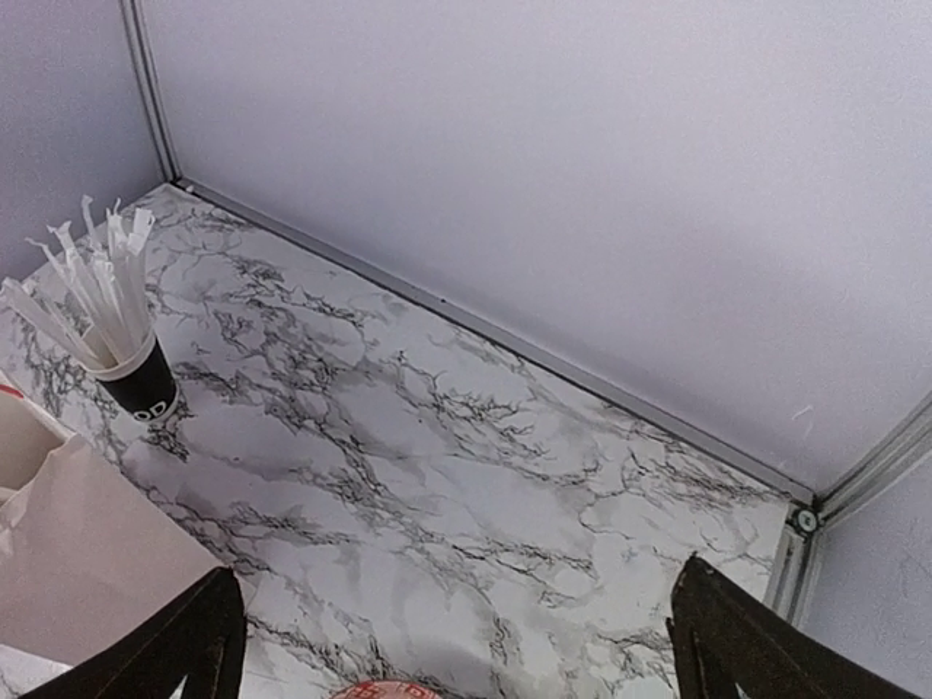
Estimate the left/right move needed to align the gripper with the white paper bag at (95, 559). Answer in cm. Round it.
18 left

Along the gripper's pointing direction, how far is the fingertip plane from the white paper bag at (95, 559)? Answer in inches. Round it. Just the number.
3

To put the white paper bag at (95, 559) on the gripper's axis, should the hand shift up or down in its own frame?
down

